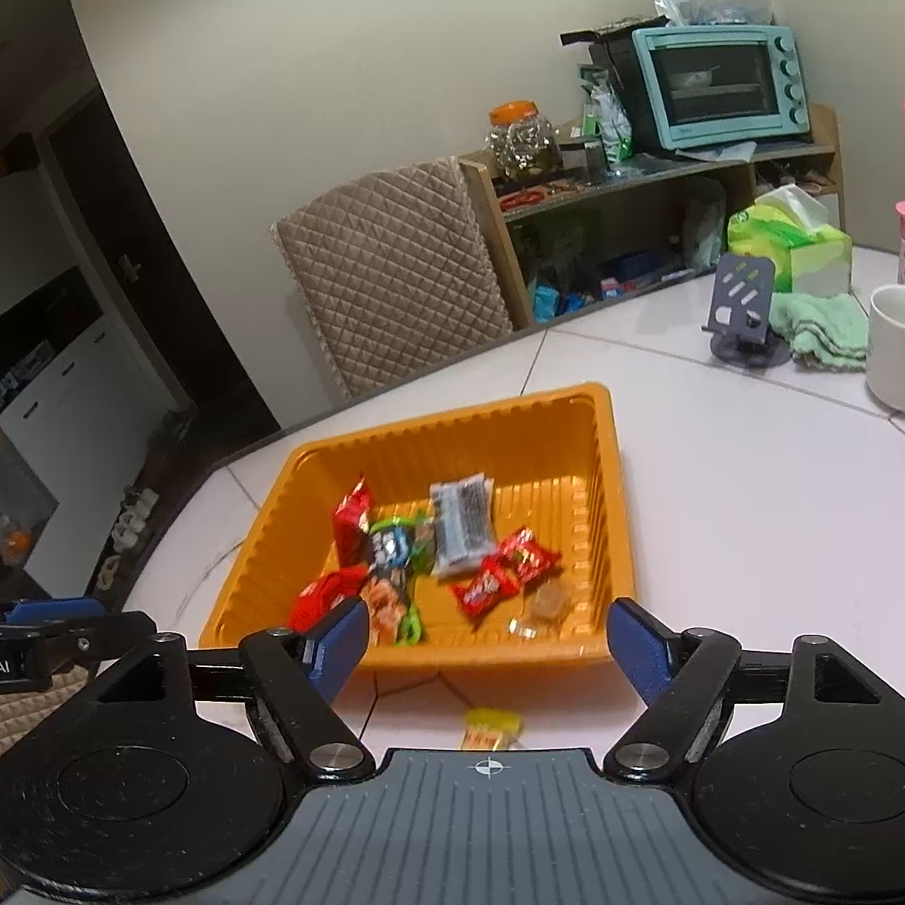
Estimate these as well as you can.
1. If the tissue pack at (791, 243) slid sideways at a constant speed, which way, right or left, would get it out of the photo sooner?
Right
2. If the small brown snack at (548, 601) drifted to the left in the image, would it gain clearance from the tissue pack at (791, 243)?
Yes
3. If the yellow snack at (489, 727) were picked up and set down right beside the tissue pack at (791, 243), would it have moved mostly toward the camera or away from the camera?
Away from the camera
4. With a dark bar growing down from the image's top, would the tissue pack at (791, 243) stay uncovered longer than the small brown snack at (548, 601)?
No
